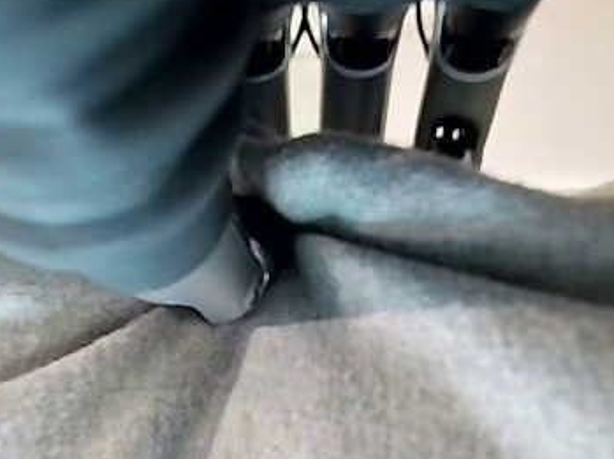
> Is the distance from the camera to the point at (16, 405) greater than the distance to the point at (134, 122)?
yes
> What's the z-distance of the point at (412, 356) from the camera? Answer in centimetres.
9 cm
> Which has the lower depth value, the point at (124, 90) or the point at (581, 336)?
the point at (124, 90)
> Find the depth of the point at (25, 421). Answer in centimetres.
8 cm
